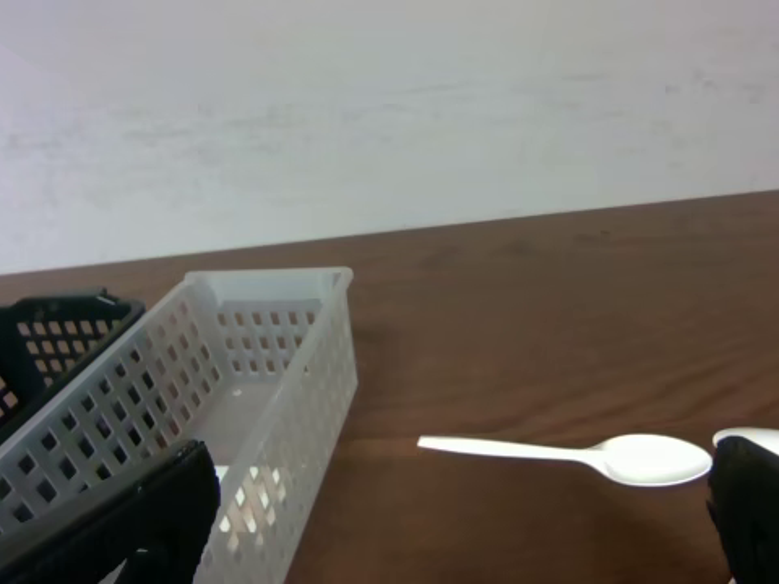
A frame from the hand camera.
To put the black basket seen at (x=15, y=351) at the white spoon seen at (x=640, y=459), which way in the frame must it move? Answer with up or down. down
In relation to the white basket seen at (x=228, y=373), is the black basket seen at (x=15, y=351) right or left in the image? left
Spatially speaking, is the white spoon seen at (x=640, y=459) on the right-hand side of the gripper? yes
